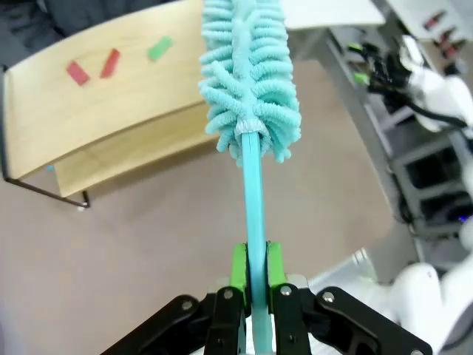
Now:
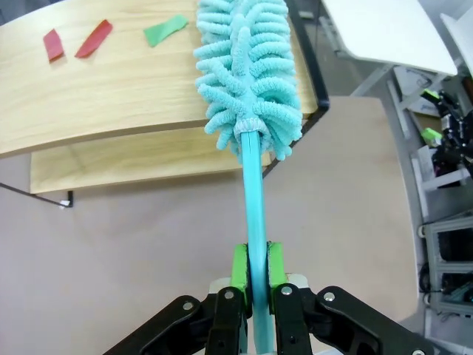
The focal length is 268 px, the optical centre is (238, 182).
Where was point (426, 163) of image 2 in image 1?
[378, 106]
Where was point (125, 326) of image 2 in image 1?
[160, 293]
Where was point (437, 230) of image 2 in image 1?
[403, 163]
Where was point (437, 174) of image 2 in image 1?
[391, 114]
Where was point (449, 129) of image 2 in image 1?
[374, 70]
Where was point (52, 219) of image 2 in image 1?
[74, 223]
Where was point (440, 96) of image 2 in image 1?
[363, 47]
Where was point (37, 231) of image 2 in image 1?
[63, 238]
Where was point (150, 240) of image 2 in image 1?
[163, 214]
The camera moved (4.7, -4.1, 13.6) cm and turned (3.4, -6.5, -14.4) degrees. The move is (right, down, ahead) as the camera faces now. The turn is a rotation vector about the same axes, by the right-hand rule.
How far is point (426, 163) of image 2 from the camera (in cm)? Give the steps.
Same point in image 1: (378, 106)
Lens distortion: too large to triangulate
Depth ≈ 175.5 cm
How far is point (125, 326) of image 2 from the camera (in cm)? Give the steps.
Same point in image 1: (160, 293)
Lens distortion: too large to triangulate
Depth ≈ 46.3 cm
